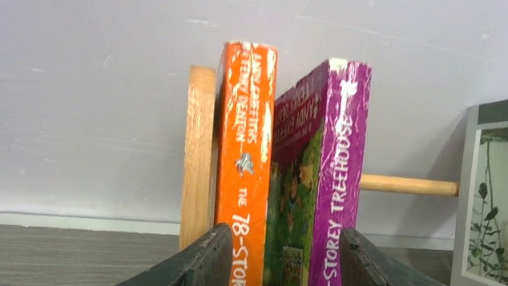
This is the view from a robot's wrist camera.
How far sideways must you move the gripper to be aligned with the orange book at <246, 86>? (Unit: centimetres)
left 1.6 centimeters
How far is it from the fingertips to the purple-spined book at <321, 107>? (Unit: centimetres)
6.2 centimeters
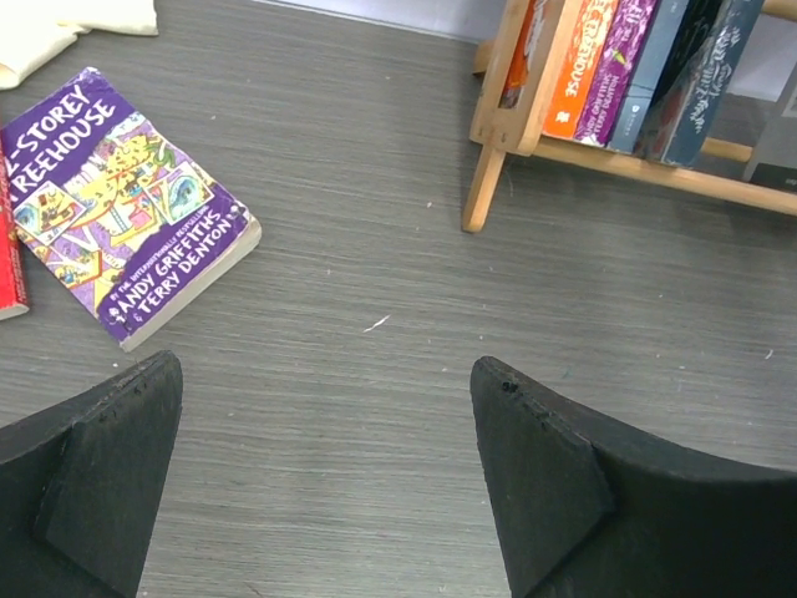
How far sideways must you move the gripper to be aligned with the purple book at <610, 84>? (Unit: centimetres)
right 18.4 centimeters
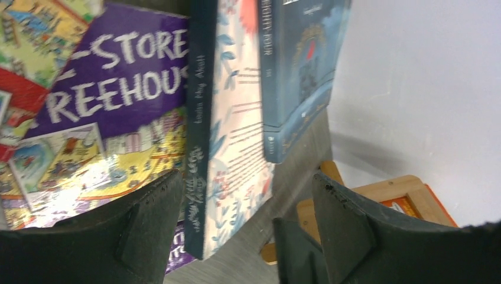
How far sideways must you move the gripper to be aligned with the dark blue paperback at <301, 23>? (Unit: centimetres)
right 4.6 centimeters
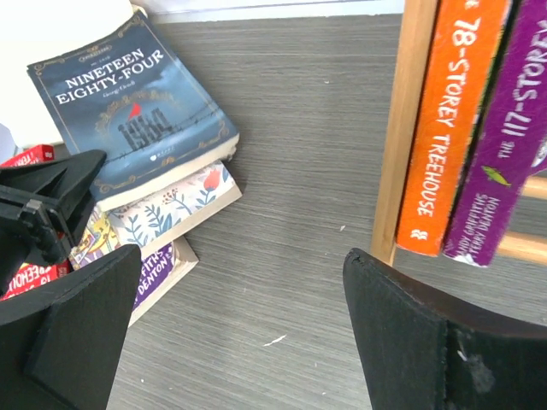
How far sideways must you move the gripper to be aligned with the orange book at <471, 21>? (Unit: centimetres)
right 8.7 centimeters
